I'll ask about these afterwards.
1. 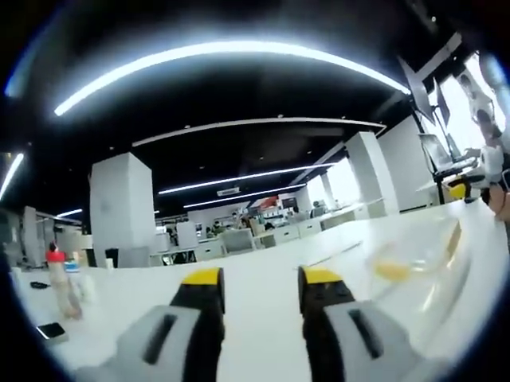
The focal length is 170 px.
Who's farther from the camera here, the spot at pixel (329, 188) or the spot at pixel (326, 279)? The spot at pixel (329, 188)
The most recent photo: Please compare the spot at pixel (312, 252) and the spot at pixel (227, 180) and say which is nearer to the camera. The spot at pixel (312, 252)
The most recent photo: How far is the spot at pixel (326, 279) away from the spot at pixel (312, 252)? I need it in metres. 0.63 m
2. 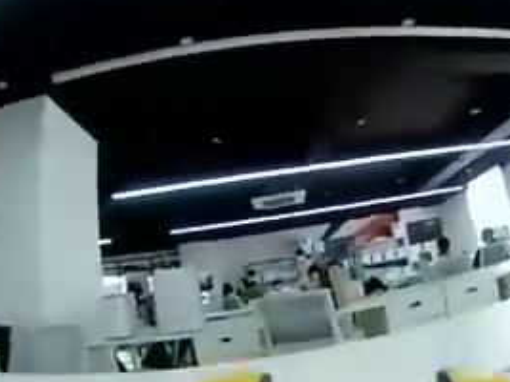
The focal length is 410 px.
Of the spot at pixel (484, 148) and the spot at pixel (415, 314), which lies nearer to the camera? The spot at pixel (415, 314)
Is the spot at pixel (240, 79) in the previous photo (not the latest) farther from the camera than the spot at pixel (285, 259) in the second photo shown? No
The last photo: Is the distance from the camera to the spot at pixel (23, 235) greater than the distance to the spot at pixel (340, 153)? No
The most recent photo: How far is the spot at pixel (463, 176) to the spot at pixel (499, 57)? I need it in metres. 2.14 m
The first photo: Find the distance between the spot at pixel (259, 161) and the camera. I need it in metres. 4.34 m
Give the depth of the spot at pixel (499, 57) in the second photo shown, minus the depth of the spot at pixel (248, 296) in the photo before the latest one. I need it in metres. 2.73 m
